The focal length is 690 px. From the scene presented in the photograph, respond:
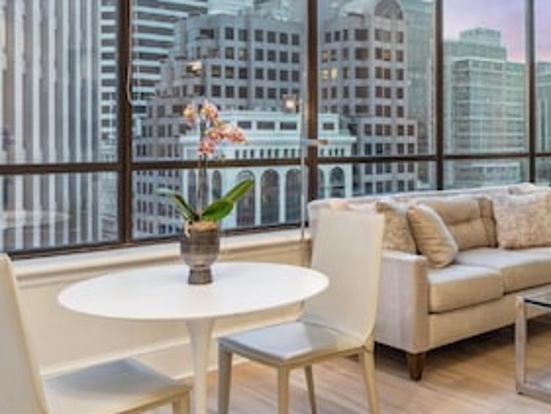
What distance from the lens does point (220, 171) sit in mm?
4164

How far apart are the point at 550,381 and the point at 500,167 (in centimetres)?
259

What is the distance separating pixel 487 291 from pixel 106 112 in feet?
7.50

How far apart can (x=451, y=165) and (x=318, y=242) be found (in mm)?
2534

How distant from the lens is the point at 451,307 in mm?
3683

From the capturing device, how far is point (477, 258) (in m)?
4.26

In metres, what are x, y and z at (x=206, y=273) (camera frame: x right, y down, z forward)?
(-0.24, 0.24, 2.66)

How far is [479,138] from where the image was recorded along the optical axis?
554 centimetres

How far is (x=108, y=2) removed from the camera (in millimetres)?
3737

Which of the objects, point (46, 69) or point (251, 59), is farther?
point (251, 59)

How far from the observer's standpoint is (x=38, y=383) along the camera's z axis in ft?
7.08

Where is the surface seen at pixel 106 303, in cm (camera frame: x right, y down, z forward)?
(-53, 30, 240)

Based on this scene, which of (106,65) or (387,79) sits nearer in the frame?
(106,65)

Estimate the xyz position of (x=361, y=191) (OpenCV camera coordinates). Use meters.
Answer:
(0.61, -0.11, 4.84)

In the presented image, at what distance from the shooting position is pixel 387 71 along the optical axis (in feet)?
16.1

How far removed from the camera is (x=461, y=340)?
4096 mm

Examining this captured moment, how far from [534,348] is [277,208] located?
70.4 inches

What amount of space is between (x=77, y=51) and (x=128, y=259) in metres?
1.09

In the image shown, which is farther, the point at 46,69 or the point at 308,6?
the point at 308,6

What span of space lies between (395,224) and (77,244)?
1.72 meters

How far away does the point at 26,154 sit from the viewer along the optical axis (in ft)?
11.7
